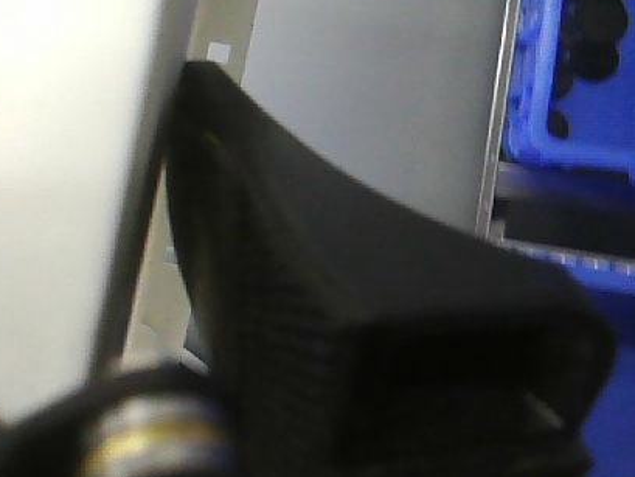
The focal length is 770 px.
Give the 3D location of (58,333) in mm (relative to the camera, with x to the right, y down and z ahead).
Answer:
(-28, 10, 83)

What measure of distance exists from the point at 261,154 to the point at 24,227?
0.094 ft

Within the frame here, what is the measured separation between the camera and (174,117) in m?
0.111

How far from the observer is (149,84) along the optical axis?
0.091 meters

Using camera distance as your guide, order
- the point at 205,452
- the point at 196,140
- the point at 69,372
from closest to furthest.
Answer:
the point at 205,452, the point at 69,372, the point at 196,140

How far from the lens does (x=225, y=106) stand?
106 mm

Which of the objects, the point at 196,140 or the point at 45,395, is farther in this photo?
the point at 196,140

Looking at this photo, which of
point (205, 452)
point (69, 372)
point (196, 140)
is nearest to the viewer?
point (205, 452)

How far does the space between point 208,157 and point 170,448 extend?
0.155 ft

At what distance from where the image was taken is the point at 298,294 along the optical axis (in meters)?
0.066

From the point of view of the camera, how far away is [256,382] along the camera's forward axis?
0.081 meters

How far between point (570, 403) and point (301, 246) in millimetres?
26

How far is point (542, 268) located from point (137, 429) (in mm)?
36

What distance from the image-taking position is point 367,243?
71mm

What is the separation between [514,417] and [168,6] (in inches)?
2.36

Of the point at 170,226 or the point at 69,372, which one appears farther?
the point at 170,226

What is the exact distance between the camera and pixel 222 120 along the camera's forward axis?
0.102 meters

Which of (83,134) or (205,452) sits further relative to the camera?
(83,134)

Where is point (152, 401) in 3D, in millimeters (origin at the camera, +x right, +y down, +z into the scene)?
(-13, 13, 63)

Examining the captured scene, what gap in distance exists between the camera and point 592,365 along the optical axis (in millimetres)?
65

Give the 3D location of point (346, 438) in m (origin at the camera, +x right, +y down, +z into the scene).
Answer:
(0.002, 0.016, 0.062)

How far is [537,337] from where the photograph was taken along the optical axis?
0.208 feet
